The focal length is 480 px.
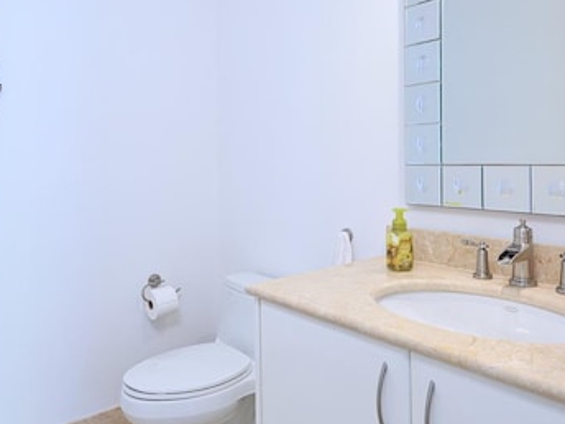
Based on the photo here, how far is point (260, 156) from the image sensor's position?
213 cm

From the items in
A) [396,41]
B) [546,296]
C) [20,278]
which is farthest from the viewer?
[20,278]

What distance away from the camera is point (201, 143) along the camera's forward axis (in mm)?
2330

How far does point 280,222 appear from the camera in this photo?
206cm

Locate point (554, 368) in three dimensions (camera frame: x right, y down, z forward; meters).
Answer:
(0.43, 0.24, 0.79)

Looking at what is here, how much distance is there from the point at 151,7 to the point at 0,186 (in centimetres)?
102

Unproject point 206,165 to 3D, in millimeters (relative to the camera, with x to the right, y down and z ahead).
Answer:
(-385, -242, 2358)

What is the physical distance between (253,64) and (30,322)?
142 cm

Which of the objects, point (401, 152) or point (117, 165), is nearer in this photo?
point (401, 152)

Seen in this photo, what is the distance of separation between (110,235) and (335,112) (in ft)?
3.62

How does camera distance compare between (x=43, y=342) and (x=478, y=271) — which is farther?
(x=43, y=342)

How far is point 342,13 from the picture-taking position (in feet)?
5.57

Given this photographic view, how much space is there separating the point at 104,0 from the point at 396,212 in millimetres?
1522

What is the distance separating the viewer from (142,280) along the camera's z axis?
2.18 metres

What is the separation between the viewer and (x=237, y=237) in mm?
2312

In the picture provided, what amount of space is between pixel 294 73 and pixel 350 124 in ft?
1.22

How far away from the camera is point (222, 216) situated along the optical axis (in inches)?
94.6

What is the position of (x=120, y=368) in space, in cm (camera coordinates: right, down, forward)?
(-72, 68, 215)

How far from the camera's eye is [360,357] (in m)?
1.04

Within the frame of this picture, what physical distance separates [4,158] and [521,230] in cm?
177

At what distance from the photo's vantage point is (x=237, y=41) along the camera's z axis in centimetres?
220

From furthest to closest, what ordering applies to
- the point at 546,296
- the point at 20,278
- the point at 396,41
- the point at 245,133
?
the point at 245,133
the point at 20,278
the point at 396,41
the point at 546,296

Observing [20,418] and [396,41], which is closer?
[396,41]
